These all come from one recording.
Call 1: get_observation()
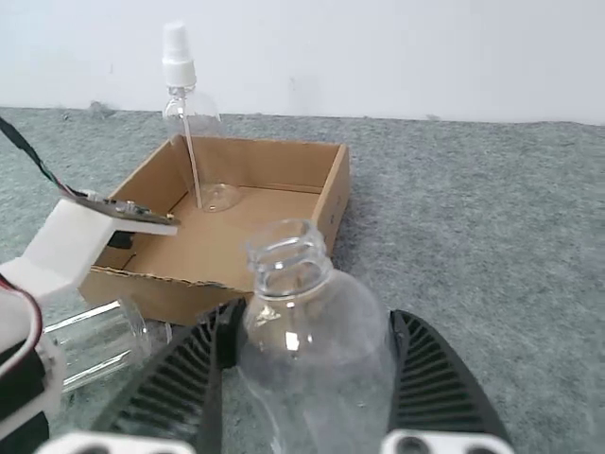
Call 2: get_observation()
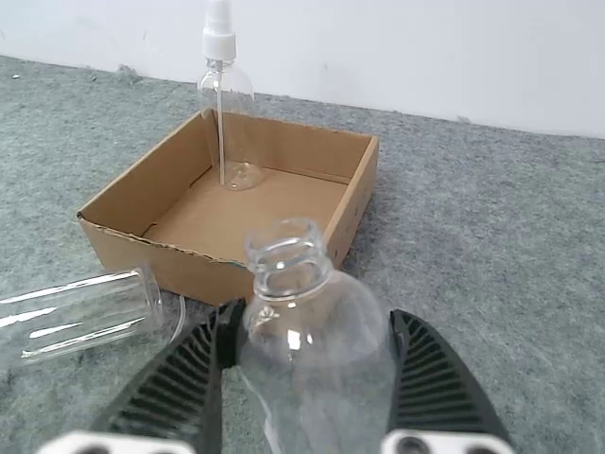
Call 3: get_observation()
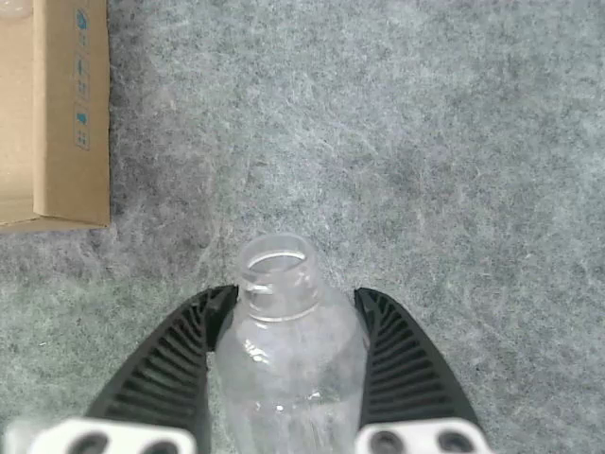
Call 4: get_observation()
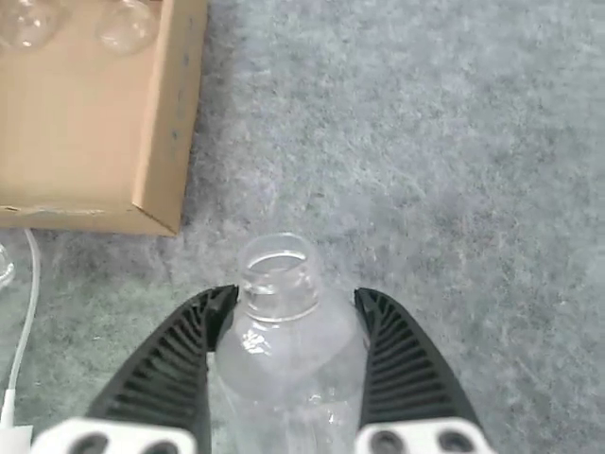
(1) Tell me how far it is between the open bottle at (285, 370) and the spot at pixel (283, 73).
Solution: The distance is about 200 millimetres.
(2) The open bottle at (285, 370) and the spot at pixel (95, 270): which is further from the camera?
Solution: The spot at pixel (95, 270) is the more distant one.
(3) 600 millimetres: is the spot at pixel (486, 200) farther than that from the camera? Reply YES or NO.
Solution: NO
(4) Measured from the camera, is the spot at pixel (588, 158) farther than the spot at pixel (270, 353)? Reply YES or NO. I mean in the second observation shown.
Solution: YES
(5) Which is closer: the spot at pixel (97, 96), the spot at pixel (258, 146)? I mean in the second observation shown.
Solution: Going with the spot at pixel (258, 146).
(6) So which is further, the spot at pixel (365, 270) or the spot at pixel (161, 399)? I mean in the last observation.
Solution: The farther one is the spot at pixel (365, 270).
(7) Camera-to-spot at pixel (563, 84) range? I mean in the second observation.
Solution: That's 408 millimetres.
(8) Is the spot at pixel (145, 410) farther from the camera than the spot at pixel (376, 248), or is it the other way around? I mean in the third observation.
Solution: I'd go with the spot at pixel (376, 248).
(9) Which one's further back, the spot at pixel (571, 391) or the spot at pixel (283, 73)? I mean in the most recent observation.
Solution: My answer is the spot at pixel (283, 73).
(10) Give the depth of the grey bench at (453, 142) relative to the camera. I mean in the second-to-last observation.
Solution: 216 millimetres, roughly.
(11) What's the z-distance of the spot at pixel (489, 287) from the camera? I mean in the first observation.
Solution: 284 millimetres.
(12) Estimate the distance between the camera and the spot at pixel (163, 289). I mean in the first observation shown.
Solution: Somewhere near 257 millimetres.
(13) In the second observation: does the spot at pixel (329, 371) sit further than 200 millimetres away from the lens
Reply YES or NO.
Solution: NO
